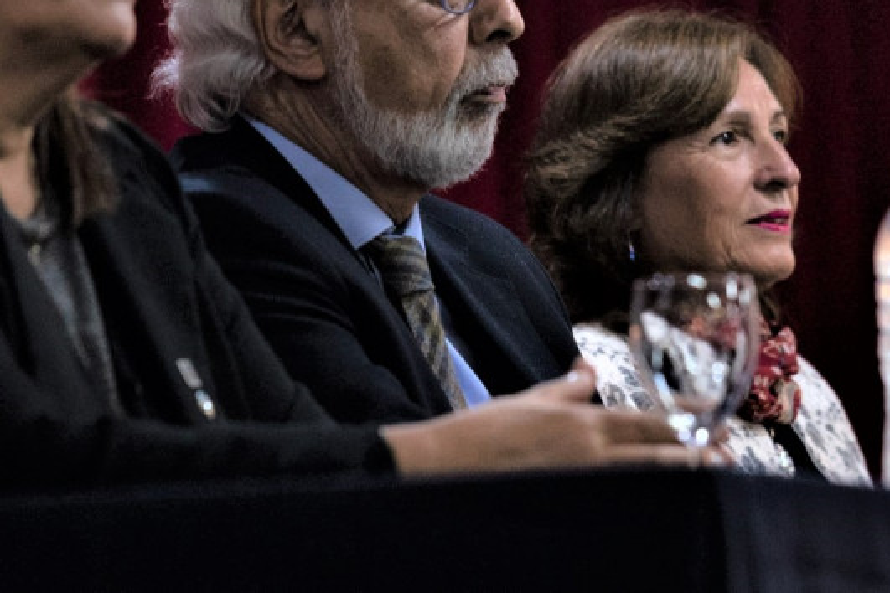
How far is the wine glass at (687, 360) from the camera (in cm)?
531.9
